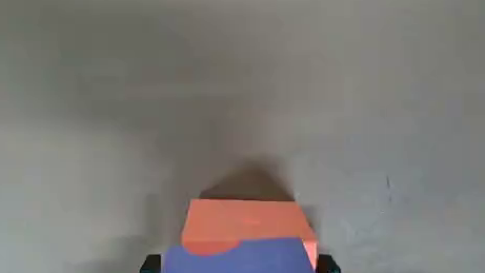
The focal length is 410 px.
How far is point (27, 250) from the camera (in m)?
0.238
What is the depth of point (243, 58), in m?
0.227
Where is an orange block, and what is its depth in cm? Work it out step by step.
Location: (217, 223)
Endpoints: (186, 221), (315, 235)
Apparent span = √((315 − 186)² + (235 − 221)²) = 130 px
Physical span ≈ 6.0 cm
Depth = focal length × physical span ÷ apparent span = 410 × 6.0 ÷ 130 = 18.9 cm
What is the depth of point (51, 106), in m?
0.225
